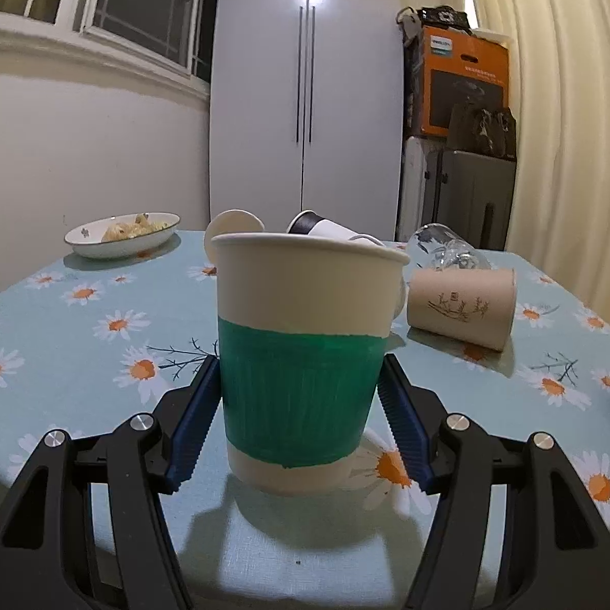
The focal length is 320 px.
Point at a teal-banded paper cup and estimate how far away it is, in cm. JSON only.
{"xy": [305, 307], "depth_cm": 8.7}
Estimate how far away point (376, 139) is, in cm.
144.0
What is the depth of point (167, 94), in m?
1.075
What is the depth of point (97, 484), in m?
0.108
